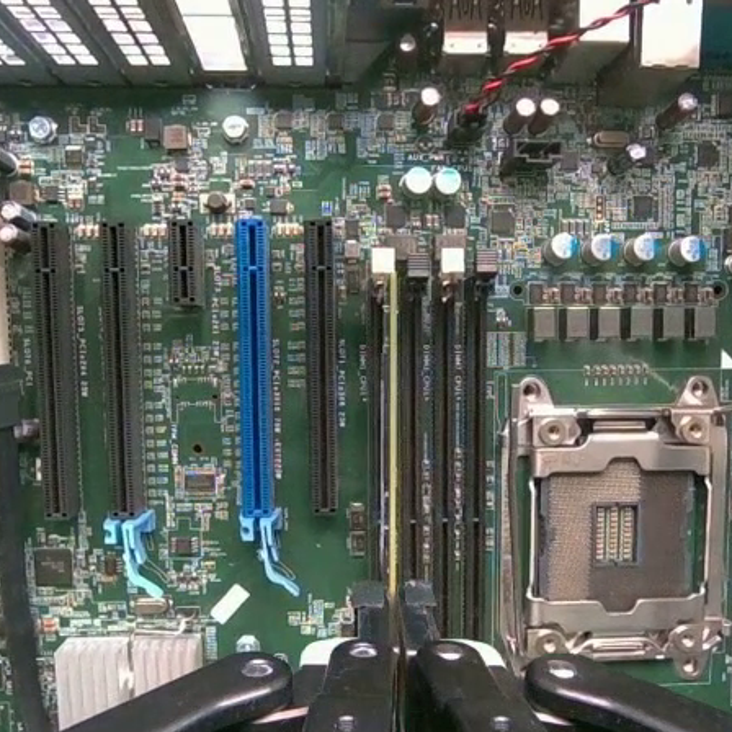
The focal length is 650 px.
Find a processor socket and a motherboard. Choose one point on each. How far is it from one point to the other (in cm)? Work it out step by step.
Processor socket: pixel (628, 481), depth ≈ 21.0 cm
Motherboard: pixel (337, 339), depth ≈ 20.5 cm
Difference in the image plane ≈ 10.5 cm
Depth difference = 21.0 - 20.5 = 0.5 cm
Straight-line distance = √(difference in the image plane² + depth difference²) = √(10.5² + 0.5²) = 10.5 cm
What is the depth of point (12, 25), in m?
0.16
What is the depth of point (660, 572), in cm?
21.3
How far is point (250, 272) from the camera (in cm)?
19.5
